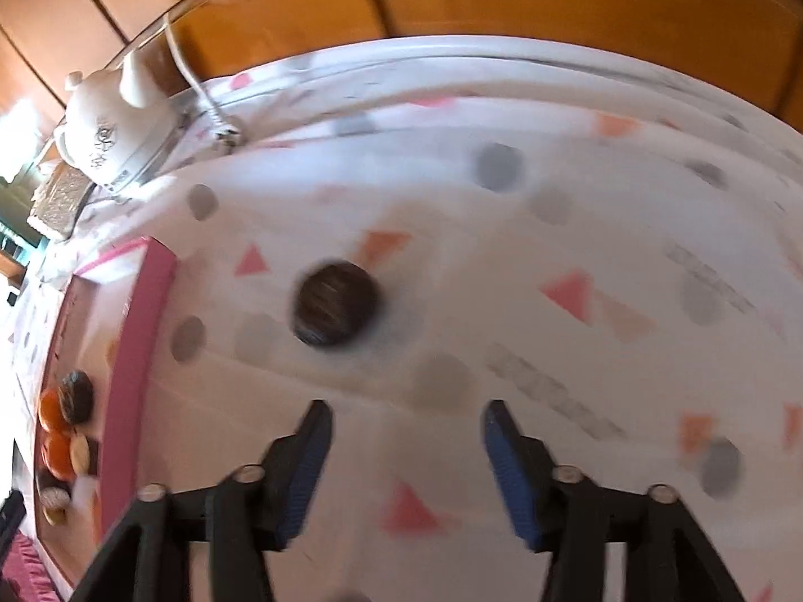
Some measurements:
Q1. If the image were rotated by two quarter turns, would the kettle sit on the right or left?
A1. right

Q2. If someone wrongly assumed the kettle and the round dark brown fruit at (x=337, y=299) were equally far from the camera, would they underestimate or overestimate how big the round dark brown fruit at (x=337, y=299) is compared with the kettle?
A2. overestimate

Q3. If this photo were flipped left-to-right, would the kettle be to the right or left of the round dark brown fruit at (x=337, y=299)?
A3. right

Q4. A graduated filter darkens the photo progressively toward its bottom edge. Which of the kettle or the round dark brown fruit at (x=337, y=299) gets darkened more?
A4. the round dark brown fruit

